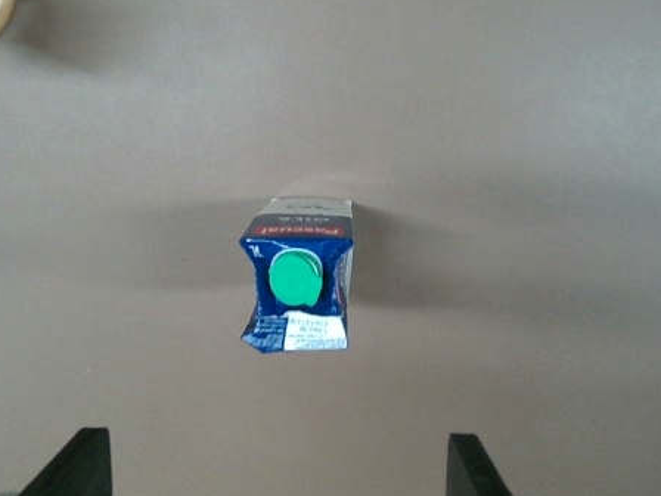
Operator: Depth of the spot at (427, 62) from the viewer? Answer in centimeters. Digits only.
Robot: 50.8
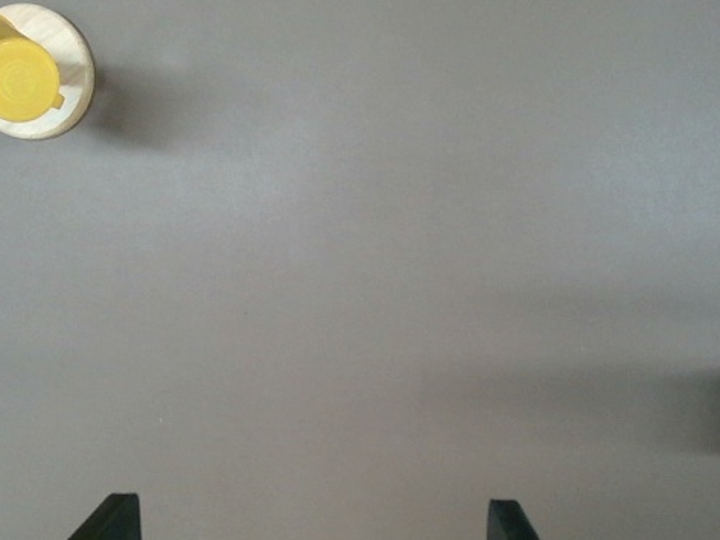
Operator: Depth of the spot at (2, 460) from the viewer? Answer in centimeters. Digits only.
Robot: 65.3
